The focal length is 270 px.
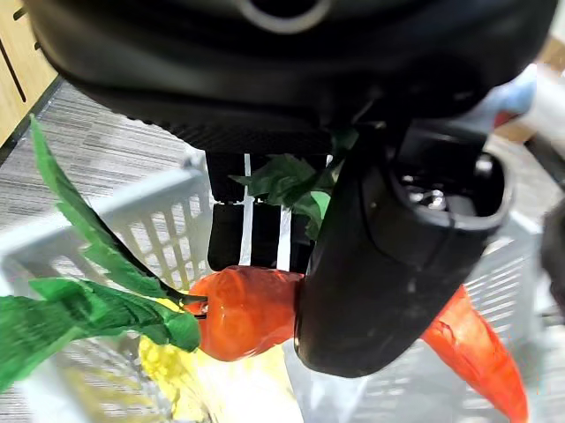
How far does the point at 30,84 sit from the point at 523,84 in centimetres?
104.8

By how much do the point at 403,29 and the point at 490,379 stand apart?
0.163 meters

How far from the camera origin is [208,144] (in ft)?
0.259

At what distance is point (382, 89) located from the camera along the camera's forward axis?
52 mm

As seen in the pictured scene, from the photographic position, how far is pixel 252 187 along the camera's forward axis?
0.123 meters

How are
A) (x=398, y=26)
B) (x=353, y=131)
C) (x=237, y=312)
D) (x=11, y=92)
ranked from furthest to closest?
(x=11, y=92) > (x=237, y=312) > (x=353, y=131) > (x=398, y=26)

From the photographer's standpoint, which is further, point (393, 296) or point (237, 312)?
point (237, 312)

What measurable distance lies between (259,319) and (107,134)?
1.025 m

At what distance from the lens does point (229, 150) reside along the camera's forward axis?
84 mm

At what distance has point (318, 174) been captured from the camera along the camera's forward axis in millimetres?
98

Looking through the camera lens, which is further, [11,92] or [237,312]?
[11,92]

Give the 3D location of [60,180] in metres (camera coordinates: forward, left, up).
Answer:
(0.097, 0.085, 0.015)

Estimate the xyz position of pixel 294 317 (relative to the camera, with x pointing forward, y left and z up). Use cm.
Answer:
(9.5, 0.0, -3.4)

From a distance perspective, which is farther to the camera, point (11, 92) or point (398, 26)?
point (11, 92)

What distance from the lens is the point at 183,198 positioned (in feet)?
0.775

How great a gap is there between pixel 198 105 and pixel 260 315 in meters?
0.070

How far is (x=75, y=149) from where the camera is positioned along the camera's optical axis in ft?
2.628

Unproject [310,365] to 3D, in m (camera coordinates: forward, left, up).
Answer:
(0.091, -0.005, -0.049)

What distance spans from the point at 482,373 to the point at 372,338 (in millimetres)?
98

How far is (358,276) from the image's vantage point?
66mm

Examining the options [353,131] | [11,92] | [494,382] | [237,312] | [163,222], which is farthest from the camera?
[11,92]

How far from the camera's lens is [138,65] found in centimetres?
5.1
